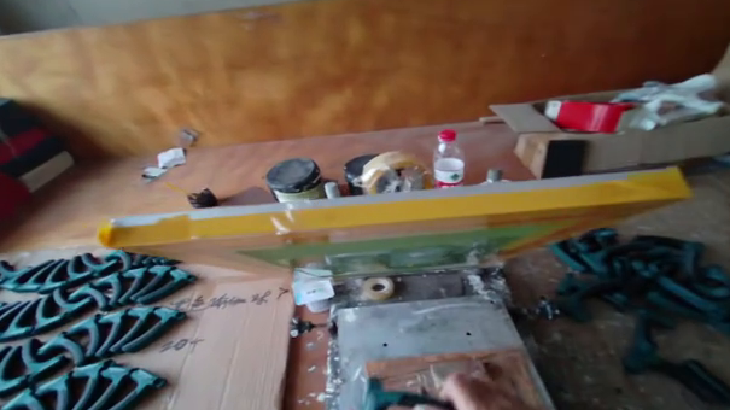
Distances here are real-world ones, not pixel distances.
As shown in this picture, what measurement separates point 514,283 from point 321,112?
0.946m

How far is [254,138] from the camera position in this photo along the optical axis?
135.5cm

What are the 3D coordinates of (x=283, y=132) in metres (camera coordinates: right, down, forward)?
(-0.283, -0.331, 1.320)

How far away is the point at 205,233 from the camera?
0.537 feet

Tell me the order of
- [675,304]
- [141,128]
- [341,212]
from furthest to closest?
[141,128] → [675,304] → [341,212]

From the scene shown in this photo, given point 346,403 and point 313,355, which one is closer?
point 346,403

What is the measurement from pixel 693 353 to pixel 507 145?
81.7 cm

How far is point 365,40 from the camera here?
3.488 ft

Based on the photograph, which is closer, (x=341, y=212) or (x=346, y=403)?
(x=341, y=212)

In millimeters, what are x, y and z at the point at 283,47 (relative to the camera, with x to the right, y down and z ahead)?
(-223, -568, 1060)

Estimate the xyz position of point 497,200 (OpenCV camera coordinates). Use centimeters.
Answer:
(5.7, -0.2, 15.8)

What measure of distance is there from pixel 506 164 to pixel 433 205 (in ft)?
3.184

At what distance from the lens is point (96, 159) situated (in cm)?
146.2

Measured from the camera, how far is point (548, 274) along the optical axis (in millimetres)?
658

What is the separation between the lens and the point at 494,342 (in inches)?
18.69

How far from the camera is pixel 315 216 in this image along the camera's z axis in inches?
6.36

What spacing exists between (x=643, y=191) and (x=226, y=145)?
4.558 ft

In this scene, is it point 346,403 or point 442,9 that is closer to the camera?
point 346,403

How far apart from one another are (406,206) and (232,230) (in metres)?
0.077

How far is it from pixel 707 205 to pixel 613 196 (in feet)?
2.863

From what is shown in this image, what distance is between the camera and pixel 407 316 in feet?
1.723

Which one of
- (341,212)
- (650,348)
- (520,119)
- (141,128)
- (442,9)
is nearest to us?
(341,212)

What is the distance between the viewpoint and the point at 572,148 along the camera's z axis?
0.805 meters
